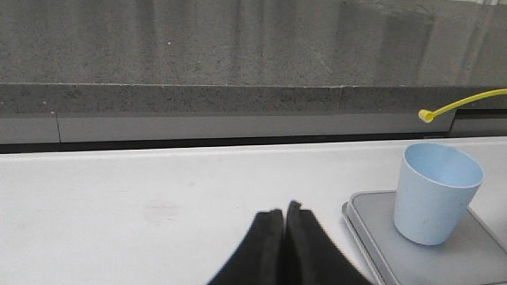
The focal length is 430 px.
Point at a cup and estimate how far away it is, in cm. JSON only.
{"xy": [433, 207], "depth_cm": 40.4}
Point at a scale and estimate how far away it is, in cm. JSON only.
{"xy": [462, 284], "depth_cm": 40.1}
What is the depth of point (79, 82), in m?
0.526
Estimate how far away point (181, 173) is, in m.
0.556
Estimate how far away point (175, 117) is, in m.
0.589
